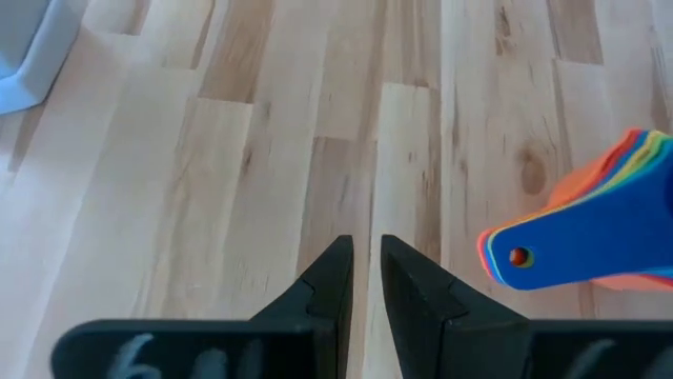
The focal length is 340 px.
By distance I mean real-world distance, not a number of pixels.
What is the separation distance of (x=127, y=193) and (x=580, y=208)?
0.820ft

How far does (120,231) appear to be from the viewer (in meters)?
0.204

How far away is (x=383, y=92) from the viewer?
24.8 cm

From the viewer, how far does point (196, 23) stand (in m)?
0.254

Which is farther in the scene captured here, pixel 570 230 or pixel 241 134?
pixel 241 134

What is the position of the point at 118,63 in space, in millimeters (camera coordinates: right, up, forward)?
(-156, 91, 238)

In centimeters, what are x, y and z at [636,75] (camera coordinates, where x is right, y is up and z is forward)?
(23.8, 9.4, 26.9)

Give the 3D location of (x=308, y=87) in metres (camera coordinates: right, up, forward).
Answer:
(-0.022, 0.075, 0.244)

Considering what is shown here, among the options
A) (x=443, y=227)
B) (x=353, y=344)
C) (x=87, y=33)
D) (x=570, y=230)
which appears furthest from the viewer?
(x=87, y=33)

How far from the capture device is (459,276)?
21.0cm

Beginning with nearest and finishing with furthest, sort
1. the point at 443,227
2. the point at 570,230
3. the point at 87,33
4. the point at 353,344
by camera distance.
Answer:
the point at 570,230
the point at 353,344
the point at 443,227
the point at 87,33

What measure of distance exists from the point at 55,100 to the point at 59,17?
0.182 ft

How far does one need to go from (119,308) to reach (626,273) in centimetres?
26.0

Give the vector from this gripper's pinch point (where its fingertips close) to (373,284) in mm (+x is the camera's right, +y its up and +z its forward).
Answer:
(11, -36, 95)

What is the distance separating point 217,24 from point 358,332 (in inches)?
9.38

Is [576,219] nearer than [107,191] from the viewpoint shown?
Yes

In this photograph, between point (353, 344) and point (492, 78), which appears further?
point (492, 78)

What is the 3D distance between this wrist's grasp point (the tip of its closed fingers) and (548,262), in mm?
98

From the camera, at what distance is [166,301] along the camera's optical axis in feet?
0.636

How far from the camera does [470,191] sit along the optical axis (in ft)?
0.749

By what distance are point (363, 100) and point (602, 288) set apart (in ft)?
0.651

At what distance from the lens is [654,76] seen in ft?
0.886

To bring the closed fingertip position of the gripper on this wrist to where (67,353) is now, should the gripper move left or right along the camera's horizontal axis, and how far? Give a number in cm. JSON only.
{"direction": "left", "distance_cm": 3.9}

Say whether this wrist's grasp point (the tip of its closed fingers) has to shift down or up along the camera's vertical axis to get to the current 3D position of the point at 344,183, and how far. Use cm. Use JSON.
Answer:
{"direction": "up", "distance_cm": 2.5}

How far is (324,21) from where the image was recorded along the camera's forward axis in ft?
0.864

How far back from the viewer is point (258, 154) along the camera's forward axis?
22.6 cm

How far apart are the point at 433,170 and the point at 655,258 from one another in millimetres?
120
